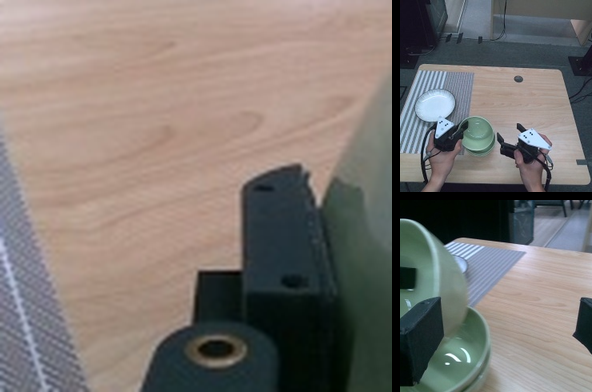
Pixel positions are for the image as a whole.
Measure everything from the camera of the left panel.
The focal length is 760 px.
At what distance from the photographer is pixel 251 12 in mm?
404

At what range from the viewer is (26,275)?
0.265 metres

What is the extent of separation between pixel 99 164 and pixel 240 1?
0.500 ft

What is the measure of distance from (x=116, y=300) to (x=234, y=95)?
0.426 feet

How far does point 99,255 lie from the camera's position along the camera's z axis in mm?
275

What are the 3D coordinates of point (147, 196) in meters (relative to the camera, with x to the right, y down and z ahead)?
(-0.018, 0.000, 0.299)

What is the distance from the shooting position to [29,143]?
0.314 m

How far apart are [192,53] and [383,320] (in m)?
0.307

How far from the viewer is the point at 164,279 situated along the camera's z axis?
270mm

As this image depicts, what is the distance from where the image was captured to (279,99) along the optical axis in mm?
354

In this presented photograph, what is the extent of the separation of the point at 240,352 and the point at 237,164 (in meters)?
0.248

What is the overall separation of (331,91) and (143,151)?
0.102 m

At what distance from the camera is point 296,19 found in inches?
15.99

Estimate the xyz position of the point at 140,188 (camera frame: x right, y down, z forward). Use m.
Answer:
(-0.021, -0.003, 0.301)

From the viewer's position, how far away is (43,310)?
255 millimetres

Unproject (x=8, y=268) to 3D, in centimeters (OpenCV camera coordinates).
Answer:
(-6.3, 2.5, 26.6)

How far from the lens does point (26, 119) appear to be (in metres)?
0.324
